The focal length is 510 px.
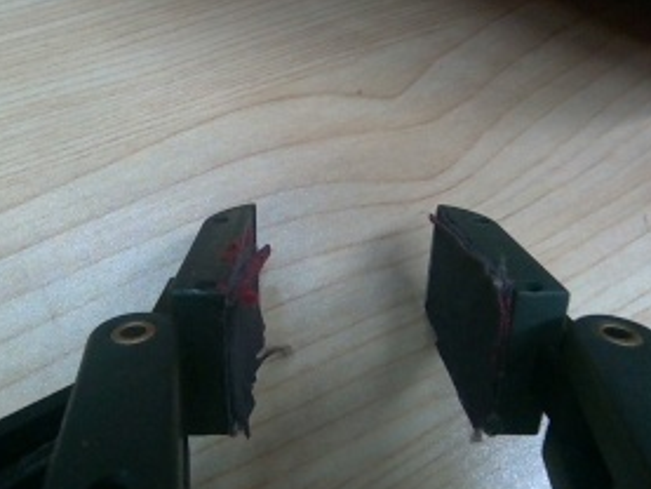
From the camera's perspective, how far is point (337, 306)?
109 mm

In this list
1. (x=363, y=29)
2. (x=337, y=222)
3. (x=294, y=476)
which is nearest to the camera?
(x=294, y=476)

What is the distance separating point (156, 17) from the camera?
13.8 cm

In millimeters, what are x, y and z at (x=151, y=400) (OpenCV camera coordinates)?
(-20, 18, 57)

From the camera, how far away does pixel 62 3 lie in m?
0.138

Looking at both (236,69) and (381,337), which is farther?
(236,69)

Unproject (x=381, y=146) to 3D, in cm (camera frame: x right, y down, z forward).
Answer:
(1.4, -2.4, 12.5)

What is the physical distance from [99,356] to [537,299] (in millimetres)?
57

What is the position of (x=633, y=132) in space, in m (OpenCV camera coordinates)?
(0.077, -0.028, 0.131)

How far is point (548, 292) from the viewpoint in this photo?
2.73 inches

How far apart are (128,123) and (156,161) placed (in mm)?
14

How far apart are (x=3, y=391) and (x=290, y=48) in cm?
10.6

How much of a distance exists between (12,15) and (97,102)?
41 mm

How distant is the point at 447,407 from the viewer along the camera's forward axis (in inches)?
4.05

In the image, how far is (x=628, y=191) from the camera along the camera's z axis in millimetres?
124

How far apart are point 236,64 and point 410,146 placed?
51 mm

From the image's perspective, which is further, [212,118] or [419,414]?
[212,118]

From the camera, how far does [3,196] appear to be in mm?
114

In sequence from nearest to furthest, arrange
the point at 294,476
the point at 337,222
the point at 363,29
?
the point at 294,476 → the point at 337,222 → the point at 363,29

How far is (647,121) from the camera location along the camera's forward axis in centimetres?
13.3

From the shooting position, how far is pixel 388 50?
0.451 feet

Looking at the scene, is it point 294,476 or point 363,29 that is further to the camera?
point 363,29

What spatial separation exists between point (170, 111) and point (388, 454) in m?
0.094
